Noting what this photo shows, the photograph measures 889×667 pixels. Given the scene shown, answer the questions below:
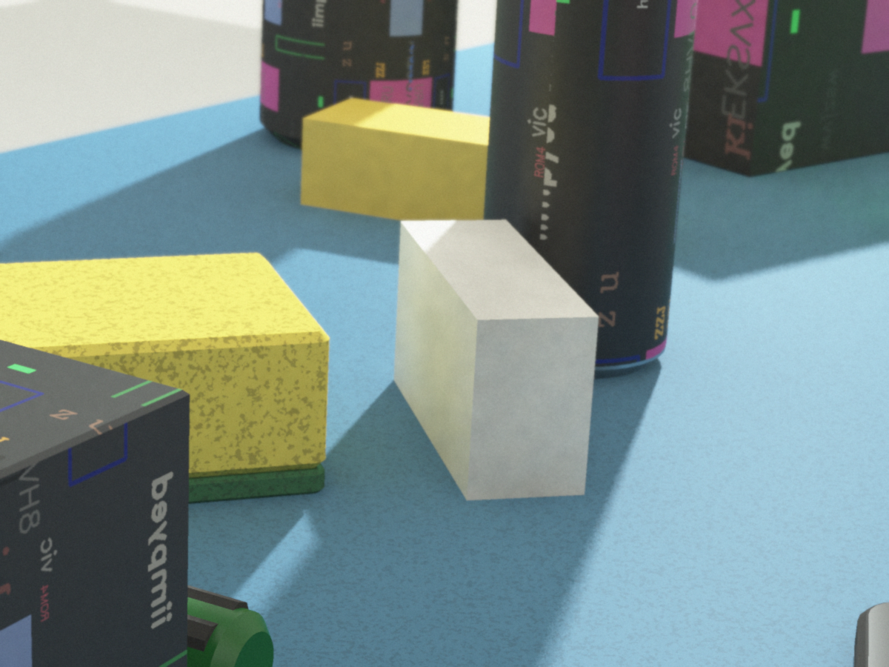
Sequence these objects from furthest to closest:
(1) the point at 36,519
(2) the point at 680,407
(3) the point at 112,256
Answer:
(3) the point at 112,256 → (2) the point at 680,407 → (1) the point at 36,519

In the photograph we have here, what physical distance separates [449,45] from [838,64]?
0.152 metres

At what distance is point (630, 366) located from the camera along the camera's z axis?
0.543 meters

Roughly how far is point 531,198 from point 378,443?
0.082 metres

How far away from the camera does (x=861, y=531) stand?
45.7 centimetres

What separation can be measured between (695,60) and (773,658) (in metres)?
0.420

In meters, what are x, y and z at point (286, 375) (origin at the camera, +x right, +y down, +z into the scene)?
(-0.035, 0.009, 0.448)

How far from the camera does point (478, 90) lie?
0.898 metres

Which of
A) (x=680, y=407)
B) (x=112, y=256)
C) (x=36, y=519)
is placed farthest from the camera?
(x=112, y=256)

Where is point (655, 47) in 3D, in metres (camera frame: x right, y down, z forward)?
(0.054, -0.073, 0.515)

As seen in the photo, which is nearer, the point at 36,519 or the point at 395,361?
the point at 36,519

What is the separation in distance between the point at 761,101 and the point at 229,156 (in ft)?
0.662

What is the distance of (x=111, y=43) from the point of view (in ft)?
19.083

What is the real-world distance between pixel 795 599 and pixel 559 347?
0.078 meters

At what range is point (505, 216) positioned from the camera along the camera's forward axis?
0.536 metres

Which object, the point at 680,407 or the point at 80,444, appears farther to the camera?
the point at 680,407

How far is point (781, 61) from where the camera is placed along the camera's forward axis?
761 mm

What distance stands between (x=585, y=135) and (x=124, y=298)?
130mm

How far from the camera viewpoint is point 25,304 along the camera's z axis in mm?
457

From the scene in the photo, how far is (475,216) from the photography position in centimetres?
67.5

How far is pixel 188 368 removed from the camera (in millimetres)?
441

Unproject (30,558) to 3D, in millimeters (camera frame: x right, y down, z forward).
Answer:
(-58, 31, 281)

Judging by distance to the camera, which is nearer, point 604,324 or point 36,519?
point 36,519
